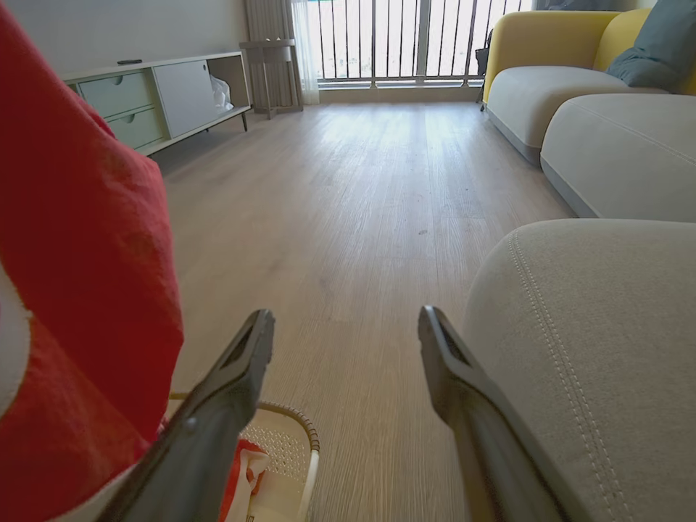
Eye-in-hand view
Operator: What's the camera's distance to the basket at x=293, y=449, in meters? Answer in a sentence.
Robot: The basket at x=293, y=449 appears at a camera distance of 0.447 meters.
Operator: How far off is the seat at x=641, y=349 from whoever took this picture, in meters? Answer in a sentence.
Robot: The seat at x=641, y=349 lies at roughly 0.264 meters from the camera.
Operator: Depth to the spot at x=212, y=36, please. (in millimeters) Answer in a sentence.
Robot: The depth of the spot at x=212, y=36 is 2432 millimeters.
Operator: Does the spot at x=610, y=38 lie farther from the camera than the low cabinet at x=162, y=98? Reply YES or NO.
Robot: YES
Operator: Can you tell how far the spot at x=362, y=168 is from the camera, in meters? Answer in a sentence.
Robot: The distance between the lens and the spot at x=362, y=168 is 1.693 meters.
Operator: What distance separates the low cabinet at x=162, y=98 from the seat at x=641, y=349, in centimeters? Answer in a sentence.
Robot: In the real scene, the low cabinet at x=162, y=98 and the seat at x=641, y=349 are separated by 182.6 centimeters, point to point.
